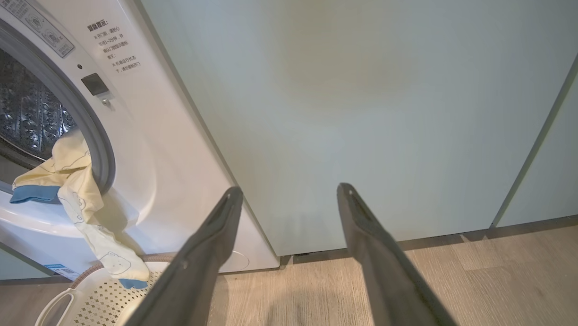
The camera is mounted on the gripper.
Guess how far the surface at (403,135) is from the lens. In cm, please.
The surface at (403,135) sits about 28.4 cm away.

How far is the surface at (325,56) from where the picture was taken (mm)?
The surface at (325,56) sits about 222 mm away.

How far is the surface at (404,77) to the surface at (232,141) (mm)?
Roughly 207 mm in a straight line.

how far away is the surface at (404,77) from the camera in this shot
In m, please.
0.237 m.

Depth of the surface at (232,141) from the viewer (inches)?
Roughly 11.4 in from the viewpoint.

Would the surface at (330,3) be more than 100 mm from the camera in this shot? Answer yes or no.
yes

